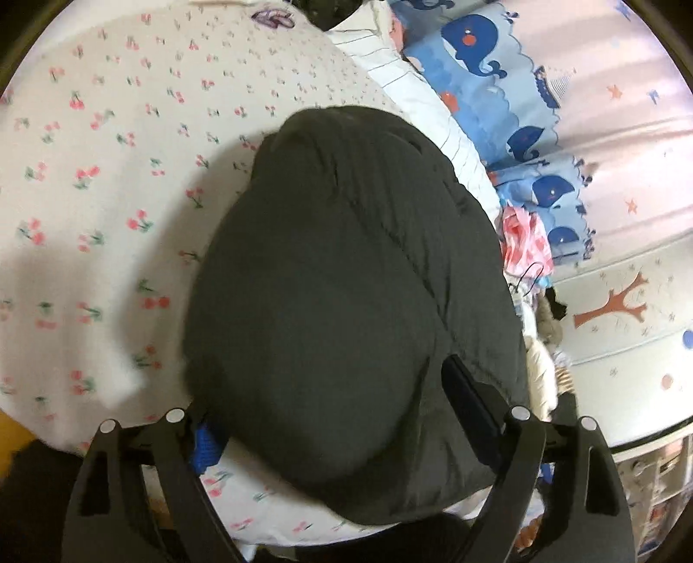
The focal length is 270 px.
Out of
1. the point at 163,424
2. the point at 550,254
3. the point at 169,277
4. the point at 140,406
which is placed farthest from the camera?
the point at 550,254

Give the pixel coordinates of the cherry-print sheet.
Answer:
(100, 182)

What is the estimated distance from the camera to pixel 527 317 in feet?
2.87

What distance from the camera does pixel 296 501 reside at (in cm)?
11.9

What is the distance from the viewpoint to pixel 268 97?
0.690ft

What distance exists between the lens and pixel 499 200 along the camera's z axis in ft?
2.96

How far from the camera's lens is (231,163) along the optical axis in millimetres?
161

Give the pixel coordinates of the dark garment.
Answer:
[346,312]

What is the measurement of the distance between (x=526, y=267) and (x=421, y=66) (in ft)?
2.79

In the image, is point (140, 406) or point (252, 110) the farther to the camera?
point (252, 110)

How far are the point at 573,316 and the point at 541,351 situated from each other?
1.10 metres

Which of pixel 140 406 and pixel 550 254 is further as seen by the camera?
pixel 550 254

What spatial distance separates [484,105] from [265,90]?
3.160ft

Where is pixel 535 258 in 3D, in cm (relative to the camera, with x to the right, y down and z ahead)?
(78.3, -12.8, 90.3)

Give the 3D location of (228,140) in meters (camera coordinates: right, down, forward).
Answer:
(-0.089, -0.111, 0.163)

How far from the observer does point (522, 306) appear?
86.0cm

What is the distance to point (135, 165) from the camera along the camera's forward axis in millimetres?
100

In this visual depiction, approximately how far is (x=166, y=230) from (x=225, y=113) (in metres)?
0.12

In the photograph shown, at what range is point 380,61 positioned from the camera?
0.50 metres
